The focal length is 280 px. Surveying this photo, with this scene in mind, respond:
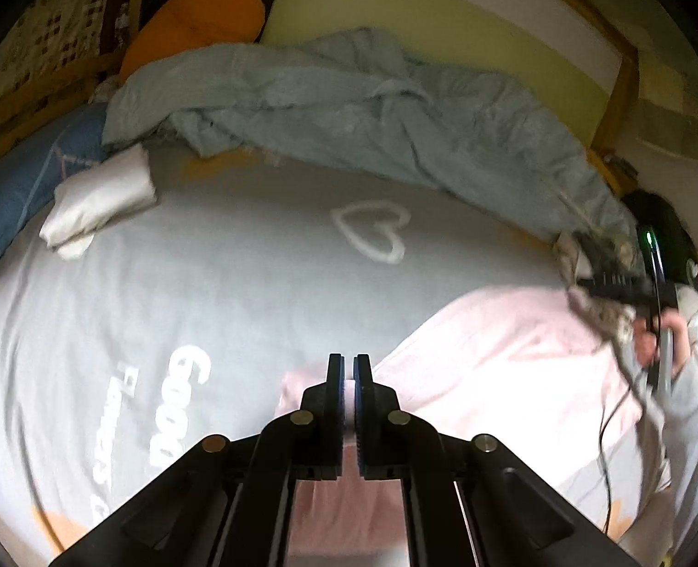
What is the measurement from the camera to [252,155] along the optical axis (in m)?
0.450

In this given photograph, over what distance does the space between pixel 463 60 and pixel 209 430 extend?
3.673 ft

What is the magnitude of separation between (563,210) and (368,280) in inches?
20.46

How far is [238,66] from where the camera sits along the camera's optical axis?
444mm

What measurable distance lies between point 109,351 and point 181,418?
92 mm

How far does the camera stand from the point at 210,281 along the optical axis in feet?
0.814

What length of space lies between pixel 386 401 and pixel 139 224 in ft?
1.151

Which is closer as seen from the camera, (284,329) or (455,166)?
(284,329)

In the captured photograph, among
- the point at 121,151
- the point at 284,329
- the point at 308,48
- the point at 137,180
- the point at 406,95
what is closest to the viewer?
the point at 284,329

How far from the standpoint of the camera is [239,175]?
1.290 feet

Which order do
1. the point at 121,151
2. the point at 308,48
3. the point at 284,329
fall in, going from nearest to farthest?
the point at 284,329 < the point at 121,151 < the point at 308,48

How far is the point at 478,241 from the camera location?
1.351 feet

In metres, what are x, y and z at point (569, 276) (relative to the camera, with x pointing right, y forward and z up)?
(0.394, 0.391, 0.015)

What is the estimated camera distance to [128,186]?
26.0 centimetres

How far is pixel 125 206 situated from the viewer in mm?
265

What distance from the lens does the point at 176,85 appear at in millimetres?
377

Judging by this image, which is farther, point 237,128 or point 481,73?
point 481,73

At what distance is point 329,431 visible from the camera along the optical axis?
0.242 feet

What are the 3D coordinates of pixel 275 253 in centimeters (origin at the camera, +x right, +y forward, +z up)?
(-7.9, 29.5, 3.2)

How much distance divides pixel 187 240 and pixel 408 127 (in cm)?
43.3

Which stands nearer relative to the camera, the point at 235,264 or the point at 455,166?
the point at 235,264

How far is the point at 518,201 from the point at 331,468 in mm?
564

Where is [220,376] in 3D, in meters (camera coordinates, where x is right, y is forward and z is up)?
(-0.098, 0.191, -0.070)
